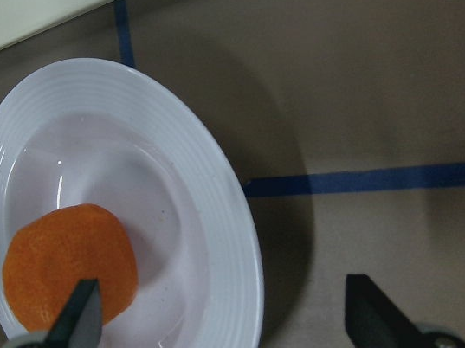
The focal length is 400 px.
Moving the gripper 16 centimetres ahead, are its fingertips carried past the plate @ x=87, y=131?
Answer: Yes
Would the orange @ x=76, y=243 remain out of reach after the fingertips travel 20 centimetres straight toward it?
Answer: No
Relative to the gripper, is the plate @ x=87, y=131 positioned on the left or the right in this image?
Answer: Left
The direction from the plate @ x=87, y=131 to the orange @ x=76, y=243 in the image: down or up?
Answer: Down
